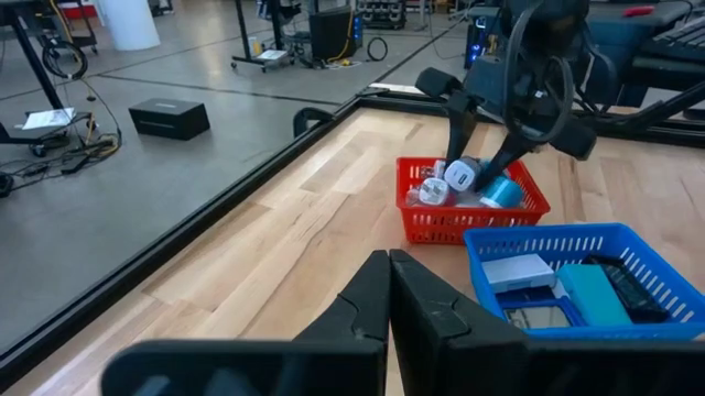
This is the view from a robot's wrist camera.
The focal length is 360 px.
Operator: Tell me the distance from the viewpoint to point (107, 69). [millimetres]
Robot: I'd estimate 4286 mm.
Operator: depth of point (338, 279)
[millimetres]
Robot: Close to 358 mm.
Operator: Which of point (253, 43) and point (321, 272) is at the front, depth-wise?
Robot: Point (321, 272) is the nearer one.
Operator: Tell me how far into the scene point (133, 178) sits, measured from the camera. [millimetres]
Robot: About 2265 mm from the camera.
